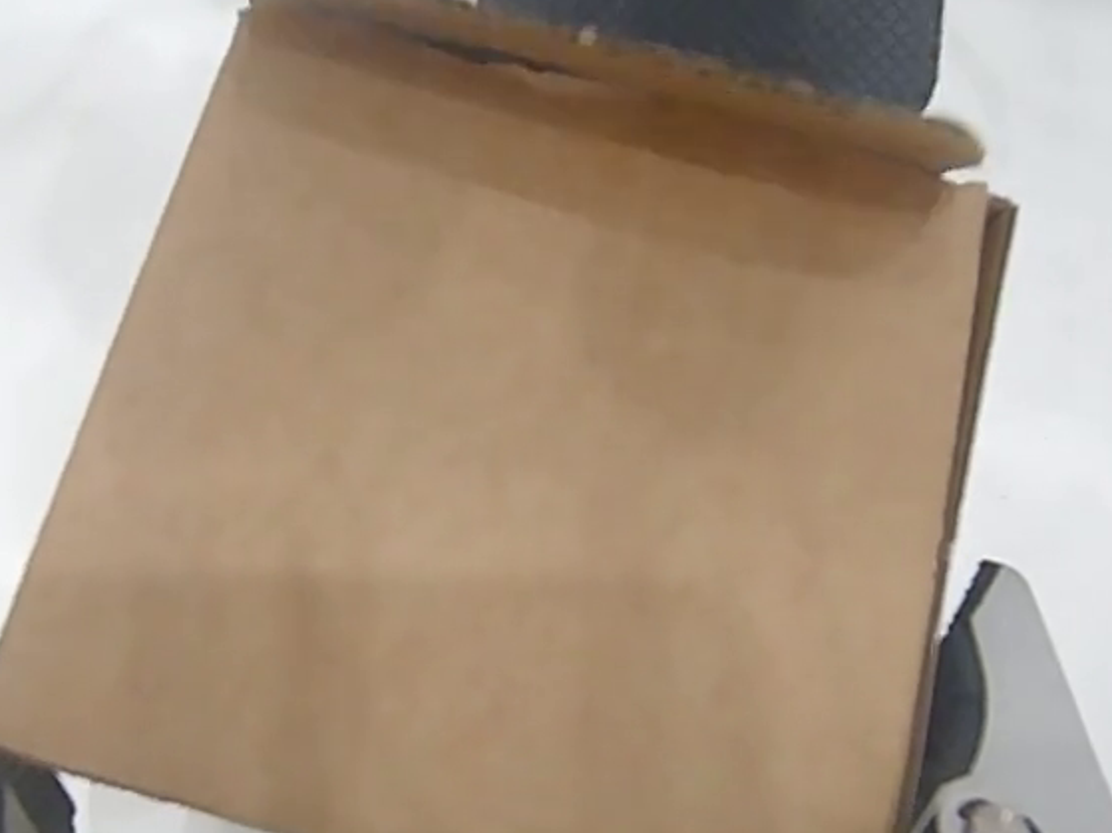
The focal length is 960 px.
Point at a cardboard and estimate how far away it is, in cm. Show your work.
Pixel: (512, 482)
Endpoints: (116, 341), (943, 568)
Apparent size = sqrt((943 - 116)^2 + (568 - 341)^2) = 858 px
Real size ≈ 8.4 cm
Depth = focal length * real size / apparent size = 960 * 8.4 / 858 = 9.4 cm
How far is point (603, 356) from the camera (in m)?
0.096
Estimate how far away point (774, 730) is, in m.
0.087
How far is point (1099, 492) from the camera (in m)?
0.183
